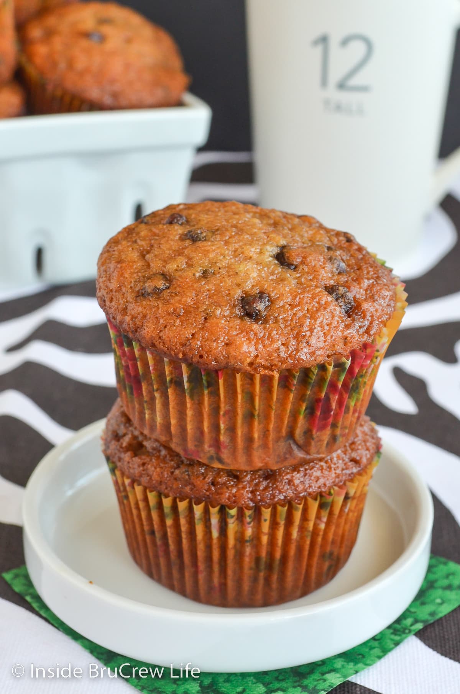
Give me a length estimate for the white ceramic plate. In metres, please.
It's about 0.096 metres long.
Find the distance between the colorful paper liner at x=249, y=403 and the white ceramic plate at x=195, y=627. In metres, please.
Straight line: 0.052 metres.
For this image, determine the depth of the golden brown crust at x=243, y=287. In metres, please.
Somewhere near 0.270 metres.
